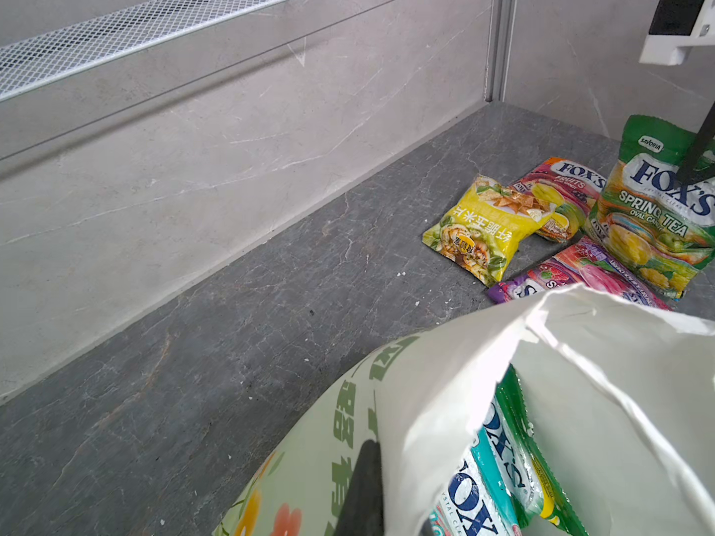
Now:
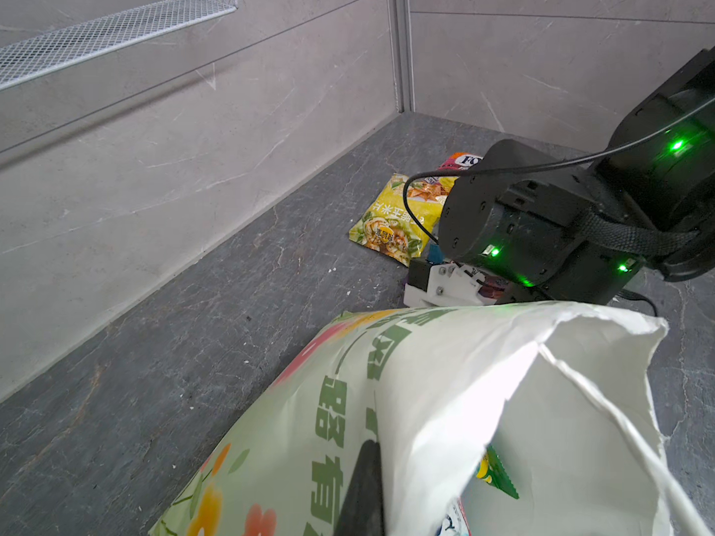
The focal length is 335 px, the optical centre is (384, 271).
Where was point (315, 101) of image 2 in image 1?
[401, 83]
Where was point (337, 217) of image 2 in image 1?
[410, 214]
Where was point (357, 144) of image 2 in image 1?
[437, 134]
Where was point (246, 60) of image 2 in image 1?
[338, 35]
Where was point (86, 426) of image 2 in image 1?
[154, 394]
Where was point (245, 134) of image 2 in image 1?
[327, 115]
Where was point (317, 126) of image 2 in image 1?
[399, 110]
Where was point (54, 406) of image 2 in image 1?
[128, 367]
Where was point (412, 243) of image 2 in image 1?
[495, 260]
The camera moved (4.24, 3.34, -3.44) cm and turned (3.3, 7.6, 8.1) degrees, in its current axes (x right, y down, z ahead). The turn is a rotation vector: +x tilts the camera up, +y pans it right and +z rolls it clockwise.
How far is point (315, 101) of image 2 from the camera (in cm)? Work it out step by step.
Match in image 1: (401, 83)
Lens distortion: small, but non-square pixels can throw off triangulation
Depth ≈ 66.3 cm
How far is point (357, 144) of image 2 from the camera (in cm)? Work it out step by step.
Match in image 1: (437, 134)
Lens distortion: small, but non-square pixels can throw off triangulation
Depth ≈ 74.4 cm
